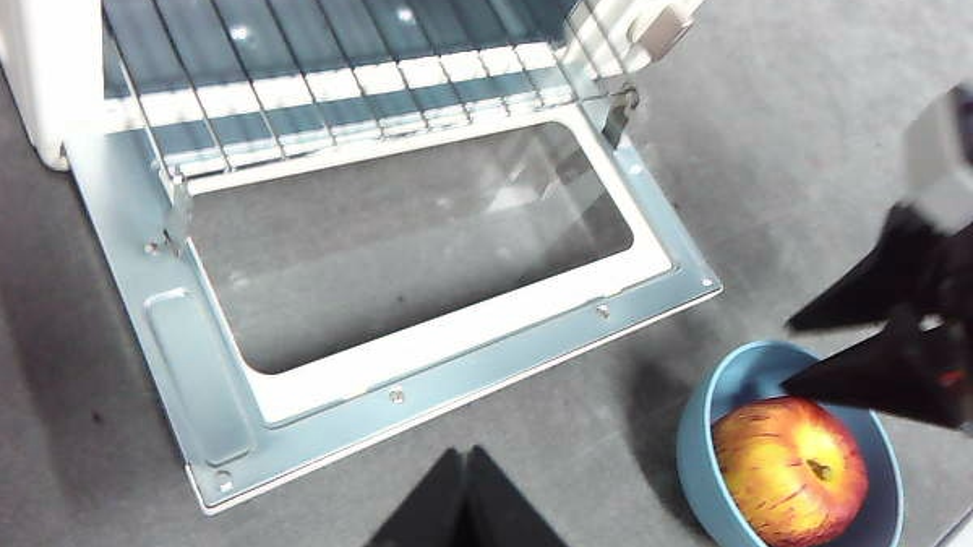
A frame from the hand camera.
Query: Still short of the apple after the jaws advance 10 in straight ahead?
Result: No
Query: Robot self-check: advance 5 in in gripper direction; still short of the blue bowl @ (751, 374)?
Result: Yes
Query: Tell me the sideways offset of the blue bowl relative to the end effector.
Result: Right 6.1 in
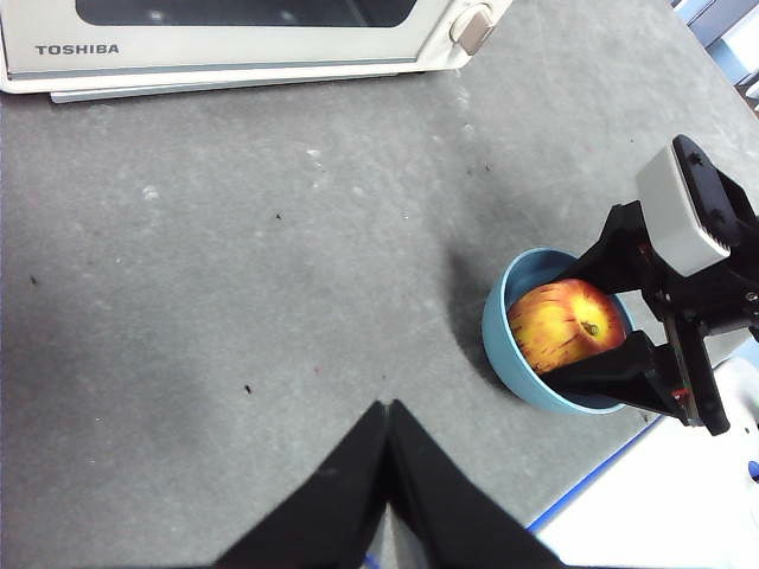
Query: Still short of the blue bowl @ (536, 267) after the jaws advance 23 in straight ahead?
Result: No
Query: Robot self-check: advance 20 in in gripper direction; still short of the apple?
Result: No
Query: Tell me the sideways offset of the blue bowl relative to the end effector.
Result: Right 4.3 in
